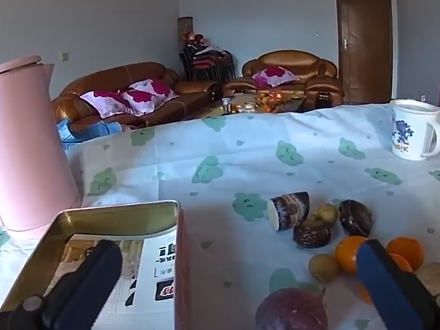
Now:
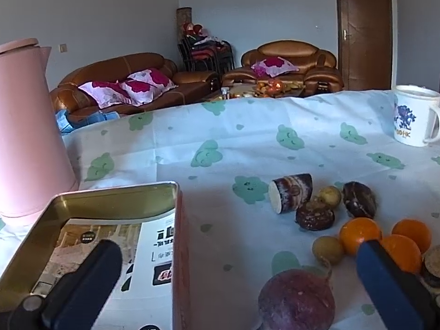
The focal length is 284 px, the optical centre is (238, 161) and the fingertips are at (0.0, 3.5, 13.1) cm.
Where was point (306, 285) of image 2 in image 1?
[301, 303]
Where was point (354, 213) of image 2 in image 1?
[350, 231]
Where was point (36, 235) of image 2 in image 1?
[42, 250]
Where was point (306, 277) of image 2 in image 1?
[301, 295]
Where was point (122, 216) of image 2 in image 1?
[125, 232]
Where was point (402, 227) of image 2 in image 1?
[396, 245]
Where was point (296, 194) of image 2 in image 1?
[294, 212]
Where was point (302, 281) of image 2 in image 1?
[297, 299]
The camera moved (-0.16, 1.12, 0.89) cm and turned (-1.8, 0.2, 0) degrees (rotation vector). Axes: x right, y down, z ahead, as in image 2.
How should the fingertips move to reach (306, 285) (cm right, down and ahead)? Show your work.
Same point in image 1: (301, 303)
Lens distortion: too large to triangulate
Estimated depth: about 15.4 cm
Right of the camera: about 4.1 cm
Down from the camera: about 7.4 cm
From the fingertips = (right, down, depth) - fingertips = (4.1, 7.4, 15.4) - (0.0, 3.5, 13.1) = (4.1, 3.9, 2.3) cm
Between the fingers? no
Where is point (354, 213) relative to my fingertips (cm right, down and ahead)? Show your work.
Same point in image 1: (350, 231)
Lens distortion: too large to triangulate
Estimated depth: about 26.5 cm
Right of the camera: about 11.7 cm
Down from the camera: about 5.3 cm
From the fingertips = (right, down, depth) - fingertips = (11.7, 5.3, 26.5) - (0.0, 3.5, 13.1) = (11.7, 1.8, 13.4) cm
Between the fingers? no
